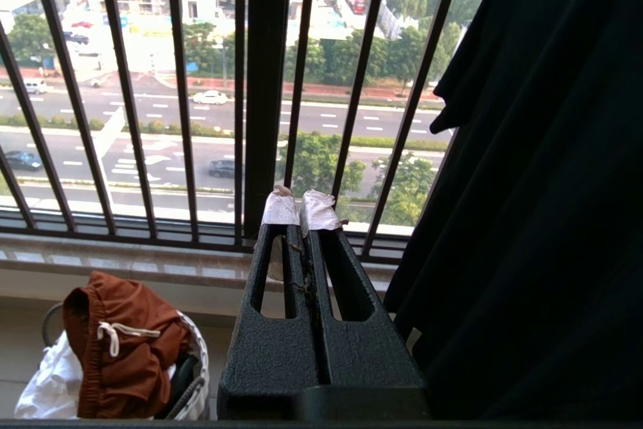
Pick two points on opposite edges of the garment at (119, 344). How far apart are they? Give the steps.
True size ≈ 24.7 cm
Opposite edges: (70, 344), (189, 344)
Apparent size = 189 - 70 = 119 px
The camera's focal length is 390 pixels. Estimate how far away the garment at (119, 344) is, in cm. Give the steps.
Distance = focal length * true size / apparent size = 390 * 24.7 / 119 = 80.9 cm
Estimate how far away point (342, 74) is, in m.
0.832
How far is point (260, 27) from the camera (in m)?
0.769
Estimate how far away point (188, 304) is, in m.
1.276
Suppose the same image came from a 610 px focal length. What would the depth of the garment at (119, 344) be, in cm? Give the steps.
Distance = focal length * true size / apparent size = 610 * 24.7 / 119 = 126.6 cm
